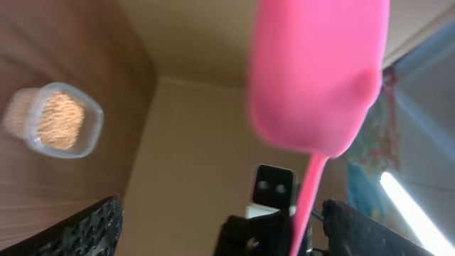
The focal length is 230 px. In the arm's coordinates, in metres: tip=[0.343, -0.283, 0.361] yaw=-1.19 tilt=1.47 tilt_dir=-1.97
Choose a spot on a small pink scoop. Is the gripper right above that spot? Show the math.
Small pink scoop: at (320, 43)
Going straight down, the gripper lands: left of the image
Offset right in the image ≈ 0.072 m
Offset up in the image ≈ 0.022 m
Image right, in the arm's axes = (cos(yaw), sin(yaw)) = (cos(-1.19), sin(-1.19)) = (0.372, -0.928)
Image up, in the arm's axes = (-sin(yaw), cos(yaw)) = (0.928, 0.372)
Move = offset right × image right + offset up × image up = 0.072 × (0.372, -0.928) + 0.022 × (0.928, 0.372) = (0.047, -0.059) m
Goal = tip + move = (0.343, -0.283) + (0.047, -0.059) = (0.390, -0.342) m
Length of the move = √(0.047² + (-0.059)²) = 0.075 m
Lined up (within 0.02 m)? 0.075 ≥ 0.02, so no
